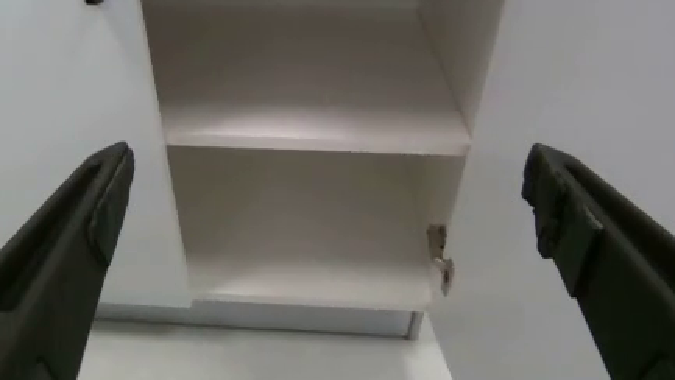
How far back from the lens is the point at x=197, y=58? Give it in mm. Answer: 747mm
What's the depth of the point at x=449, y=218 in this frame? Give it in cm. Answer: 68cm
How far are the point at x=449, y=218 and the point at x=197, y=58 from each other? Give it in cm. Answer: 43cm
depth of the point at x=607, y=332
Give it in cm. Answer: 10cm
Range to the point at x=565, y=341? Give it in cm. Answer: 43cm
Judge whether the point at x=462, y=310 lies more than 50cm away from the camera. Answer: yes
